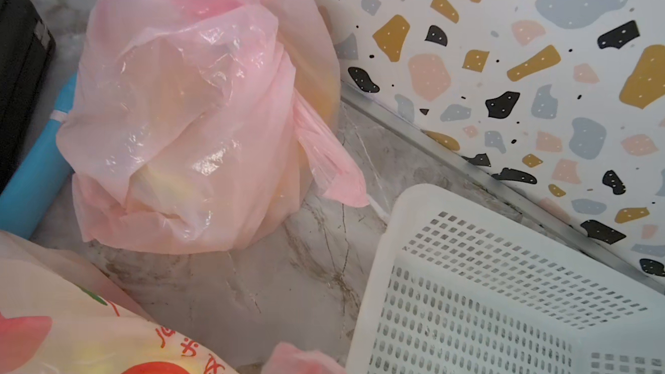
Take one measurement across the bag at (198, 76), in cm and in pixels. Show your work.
Actual span ≈ 22.1 cm
Edge pixels: (73, 105), (332, 47)
Span in pixels = sqrt((332 - 73)^2 + (105 - 47)^2) = 265 px
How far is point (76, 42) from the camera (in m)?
0.376
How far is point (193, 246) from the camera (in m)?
0.266
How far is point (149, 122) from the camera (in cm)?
22.8
